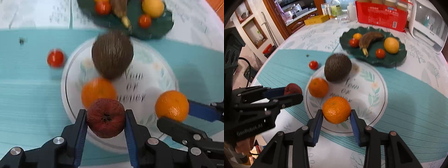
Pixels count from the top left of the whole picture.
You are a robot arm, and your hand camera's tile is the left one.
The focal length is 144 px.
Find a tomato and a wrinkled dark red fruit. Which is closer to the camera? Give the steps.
Tomato: pixel (55, 59), depth ≈ 19.6 cm
Wrinkled dark red fruit: pixel (105, 123), depth ≈ 10.3 cm
Depths: 10.3 < 19.6
Answer: wrinkled dark red fruit
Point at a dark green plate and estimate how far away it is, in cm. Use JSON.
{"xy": [164, 28], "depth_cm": 28.7}
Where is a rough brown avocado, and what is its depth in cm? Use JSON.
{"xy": [112, 57], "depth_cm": 18.4}
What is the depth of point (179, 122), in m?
0.122
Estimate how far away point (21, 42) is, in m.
0.220
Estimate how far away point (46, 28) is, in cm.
24.3
